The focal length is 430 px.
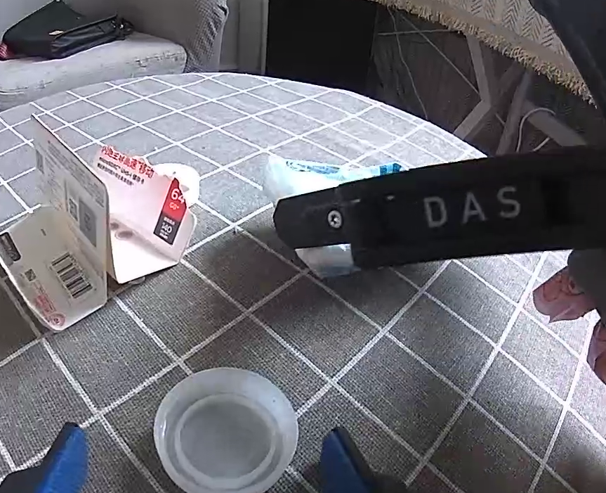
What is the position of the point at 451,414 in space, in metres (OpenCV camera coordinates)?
(0.054, 0.055, 0.136)

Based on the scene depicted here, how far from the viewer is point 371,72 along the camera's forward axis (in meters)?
1.651

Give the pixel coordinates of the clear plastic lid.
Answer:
(225, 435)

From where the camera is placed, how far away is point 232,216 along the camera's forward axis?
0.650 feet

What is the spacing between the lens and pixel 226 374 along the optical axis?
12.2 cm

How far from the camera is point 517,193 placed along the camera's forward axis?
0.268ft

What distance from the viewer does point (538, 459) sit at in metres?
0.127

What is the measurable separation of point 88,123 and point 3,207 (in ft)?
0.335

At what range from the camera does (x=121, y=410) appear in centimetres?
11.7

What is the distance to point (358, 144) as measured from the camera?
0.276 meters

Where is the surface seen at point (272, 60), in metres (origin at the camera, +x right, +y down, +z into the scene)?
(-0.076, -0.666, 1.451)

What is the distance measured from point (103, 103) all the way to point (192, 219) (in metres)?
0.186

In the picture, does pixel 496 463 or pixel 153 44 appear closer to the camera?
pixel 496 463

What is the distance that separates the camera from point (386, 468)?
11.8 cm

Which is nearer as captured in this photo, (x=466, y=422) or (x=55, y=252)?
(x=466, y=422)

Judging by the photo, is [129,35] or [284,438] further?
[129,35]

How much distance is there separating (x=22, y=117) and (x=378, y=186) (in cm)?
29.3

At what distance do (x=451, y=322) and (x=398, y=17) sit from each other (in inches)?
62.85
